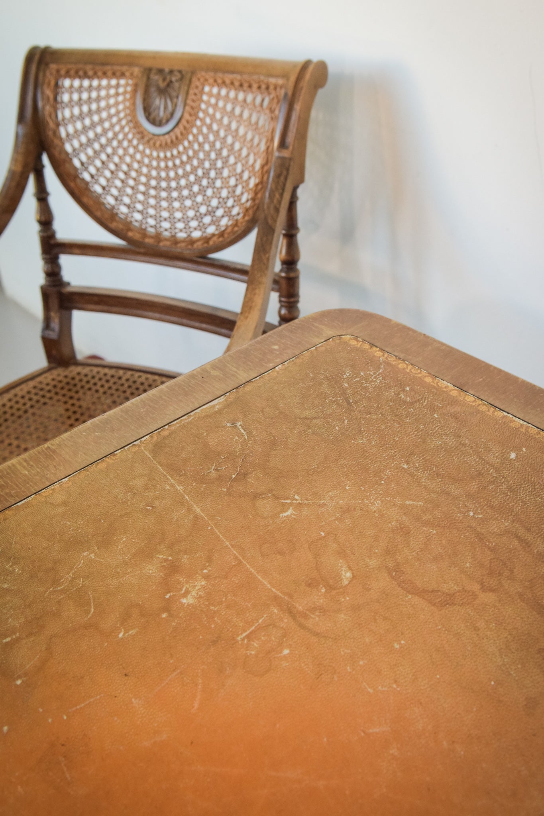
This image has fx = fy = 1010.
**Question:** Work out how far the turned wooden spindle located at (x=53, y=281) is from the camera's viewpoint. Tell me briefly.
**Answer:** 1.74 metres, roughly.

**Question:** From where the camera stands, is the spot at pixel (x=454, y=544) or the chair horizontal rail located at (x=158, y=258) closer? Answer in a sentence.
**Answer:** The spot at pixel (x=454, y=544) is closer to the camera.

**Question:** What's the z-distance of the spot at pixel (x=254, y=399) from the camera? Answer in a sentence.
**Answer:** The spot at pixel (x=254, y=399) sits about 1.22 metres away.

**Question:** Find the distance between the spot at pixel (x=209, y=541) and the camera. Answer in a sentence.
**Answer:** It's 1.08 metres away.

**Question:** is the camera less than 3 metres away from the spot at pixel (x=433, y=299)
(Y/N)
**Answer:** Y.

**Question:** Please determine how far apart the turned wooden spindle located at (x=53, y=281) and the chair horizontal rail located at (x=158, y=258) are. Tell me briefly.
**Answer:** Approximately 0.21 metres.

